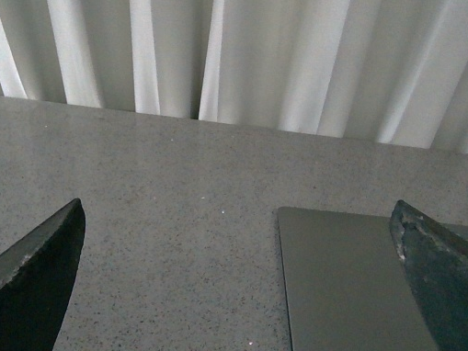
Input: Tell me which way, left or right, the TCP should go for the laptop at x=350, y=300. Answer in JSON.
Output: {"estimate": "right"}
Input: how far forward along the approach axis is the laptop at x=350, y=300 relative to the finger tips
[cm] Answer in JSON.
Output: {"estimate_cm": 17.0}
